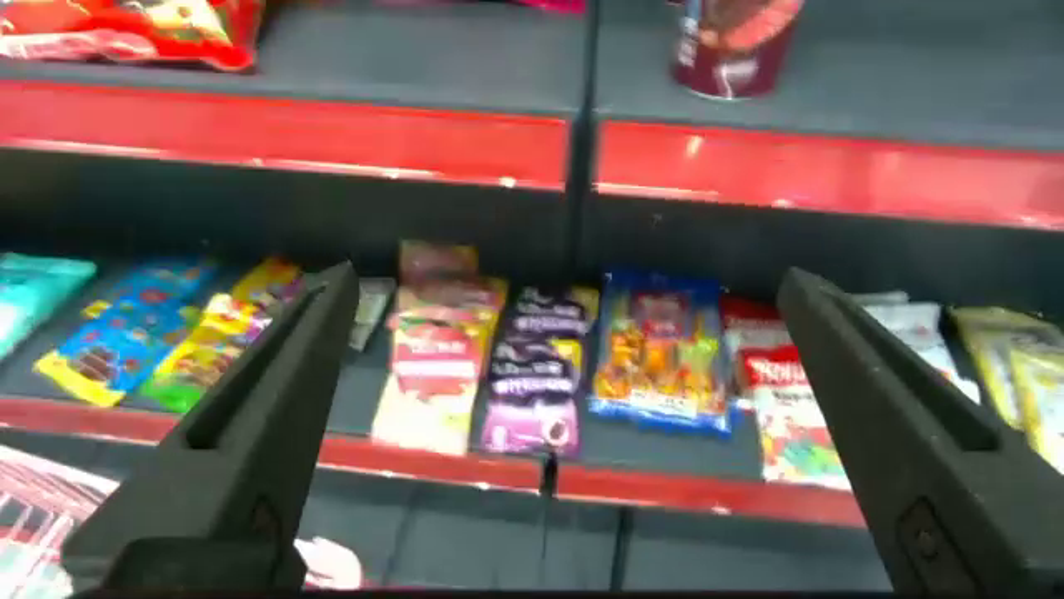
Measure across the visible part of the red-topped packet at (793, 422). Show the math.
Physical size ≈ 15.7 cm
Edges: (777, 349), (807, 484)
Size in the image = √((807 − 777)² + (484 − 349)²) = 138 px
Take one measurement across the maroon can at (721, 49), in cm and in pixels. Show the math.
Physical size ≈ 5.9 cm
Edges: (679, 49), (785, 49)
Size in the image = 785 − 679 = 106 px
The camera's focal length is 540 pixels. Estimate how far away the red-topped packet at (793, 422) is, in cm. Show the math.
Depth = focal length × physical size ÷ size in the image = 540 × 15.7 ÷ 138 = 61.4 cm
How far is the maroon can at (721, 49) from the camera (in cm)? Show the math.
Depth = focal length × physical size ÷ size in the image = 540 × 5.9 ÷ 106 = 30.1 cm
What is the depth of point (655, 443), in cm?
61.0
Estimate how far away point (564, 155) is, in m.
0.308
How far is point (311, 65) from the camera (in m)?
0.340
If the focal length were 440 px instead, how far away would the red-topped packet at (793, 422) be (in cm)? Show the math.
Depth = focal length × physical size ÷ size in the image = 440 × 15.7 ÷ 138 = 50.1 cm
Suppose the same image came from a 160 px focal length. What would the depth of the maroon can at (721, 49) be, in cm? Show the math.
Depth = focal length × physical size ÷ size in the image = 160 × 5.9 ÷ 106 = 8.9 cm
